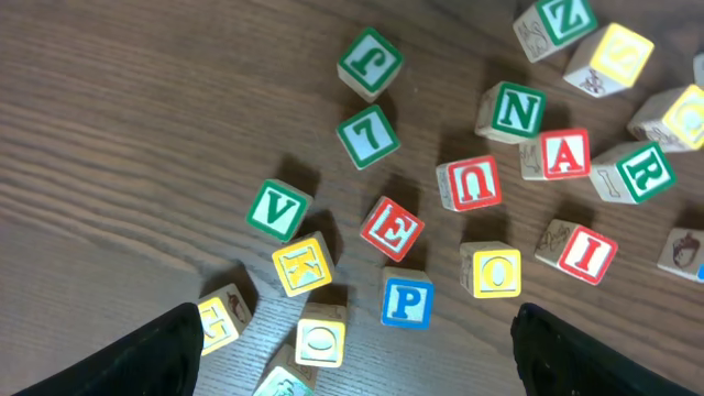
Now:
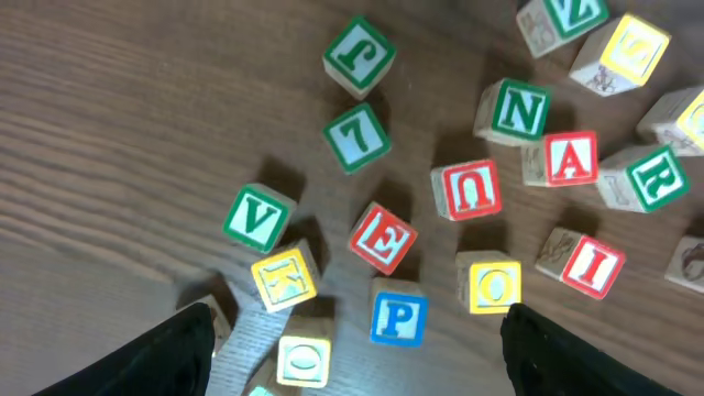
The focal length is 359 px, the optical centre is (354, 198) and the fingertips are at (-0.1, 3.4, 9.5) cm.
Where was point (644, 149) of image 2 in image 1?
[633, 144]
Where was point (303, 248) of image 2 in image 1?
[318, 238]
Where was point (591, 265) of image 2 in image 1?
[586, 253]
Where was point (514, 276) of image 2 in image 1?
[514, 263]
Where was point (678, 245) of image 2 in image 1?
[668, 236]
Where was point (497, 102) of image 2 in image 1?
[496, 103]
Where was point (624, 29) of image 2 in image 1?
[611, 36]
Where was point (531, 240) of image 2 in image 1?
[531, 231]
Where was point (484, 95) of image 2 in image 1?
[484, 96]
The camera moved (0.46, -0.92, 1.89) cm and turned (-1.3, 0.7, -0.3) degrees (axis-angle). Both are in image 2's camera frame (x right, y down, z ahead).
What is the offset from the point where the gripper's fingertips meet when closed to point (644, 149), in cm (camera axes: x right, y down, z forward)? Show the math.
In image 1: (633, 144)
Lens distortion: small
Without the rotation = (633, 144) rotated by (1.3, -0.7, 0.3) degrees = (627, 138)
Parallax in x = 627 - 644 = -17 px
Pixels from centre = 627 - 354 = 273 px
Depth = (focal length * move right - pixels from centre * move ahead) / parallax = (359 * 0.46 - 273 * 1.89) / (-17) = (165.14 - 515.97) / (-17) = -350.83 / (-17) = 20.6 cm
Right of the camera ~ 16.9 cm
Down from the camera ~ -2.9 cm
From the fingertips = (right, down, depth) - fingertips = (16.9, -2.9, 20.6) - (-0.1, 3.4, 9.5) = (17.0, -6.3, 11.1) cm
Between the fingers? no
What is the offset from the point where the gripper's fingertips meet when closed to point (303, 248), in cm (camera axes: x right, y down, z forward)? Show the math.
In image 1: (318, 238)
Lens distortion: small
Without the rotation = (318, 238) rotated by (1.3, -0.7, 0.3) degrees = (313, 230)
Parallax in y = 230 - 248 = -18 px
Pixels from centre = 230 - 198 = 32 px
Depth = (focal length * move down - pixels from centre * move ahead) / parallax = (359 * (-0.92) - 32 * 1.89) / (-18) = (-330.28 - 60.48) / (-18) = -390.76 / (-18) = 21.7 cm
Right of the camera = (x - centre x) * depth / focal length = (303 - 354) * 21.7 / 359 = -3.1 cm
Down from the camera = (y - centre y) * depth / focal length = (248 - 198) * 21.7 / 359 = 3.0 cm
From the fingertips = (right, down, depth) - fingertips = (-3.1, 3.0, 21.7) - (-0.1, 3.4, 9.5) = (-3.0, -0.4, 12.2) cm
Between the fingers? no
